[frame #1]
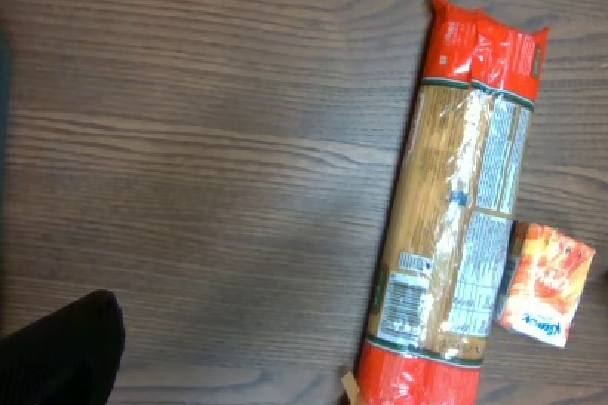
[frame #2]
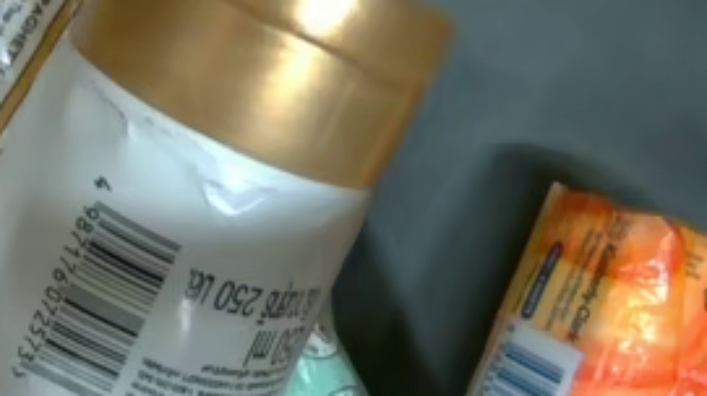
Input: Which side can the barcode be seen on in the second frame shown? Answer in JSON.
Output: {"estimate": "left"}
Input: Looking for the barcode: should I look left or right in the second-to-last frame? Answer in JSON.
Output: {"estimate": "right"}
